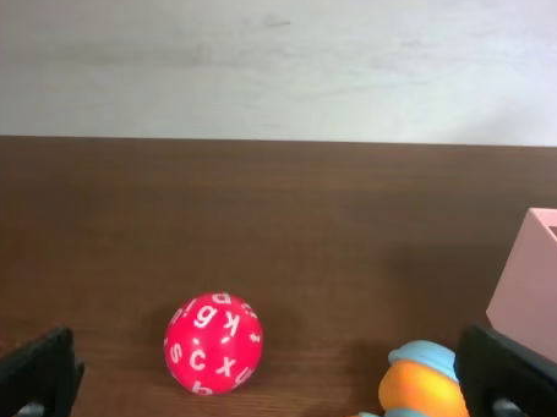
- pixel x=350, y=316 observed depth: 32.2 cm
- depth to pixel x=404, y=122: 60.1 cm
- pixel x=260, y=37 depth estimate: 55.2 cm
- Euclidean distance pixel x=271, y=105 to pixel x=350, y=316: 37.5 cm
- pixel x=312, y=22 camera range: 53.9 cm
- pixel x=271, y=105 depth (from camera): 59.9 cm
